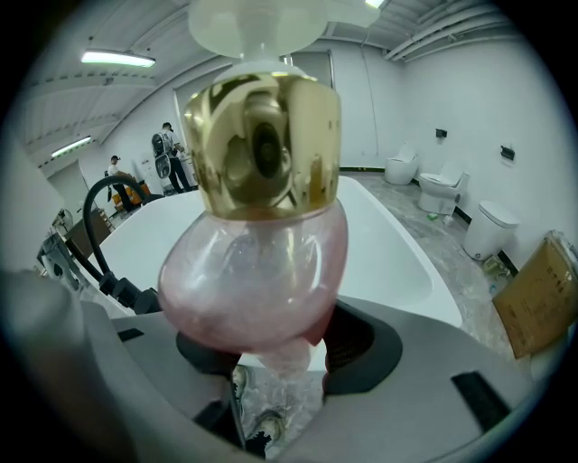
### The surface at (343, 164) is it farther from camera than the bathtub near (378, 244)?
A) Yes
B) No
A

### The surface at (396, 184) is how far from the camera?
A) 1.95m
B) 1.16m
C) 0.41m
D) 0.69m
A

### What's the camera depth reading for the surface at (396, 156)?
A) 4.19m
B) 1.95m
B

